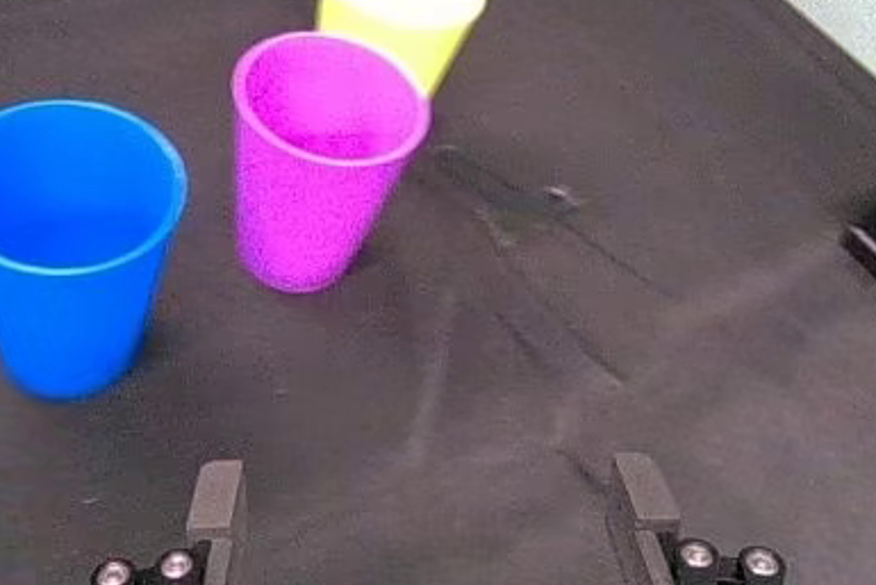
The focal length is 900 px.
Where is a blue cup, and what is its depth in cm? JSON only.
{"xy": [60, 194], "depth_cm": 28.6}
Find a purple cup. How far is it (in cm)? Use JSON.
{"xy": [333, 117], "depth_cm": 33.8}
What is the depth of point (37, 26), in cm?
40.5
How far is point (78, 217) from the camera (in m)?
0.295
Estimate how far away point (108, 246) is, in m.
0.303
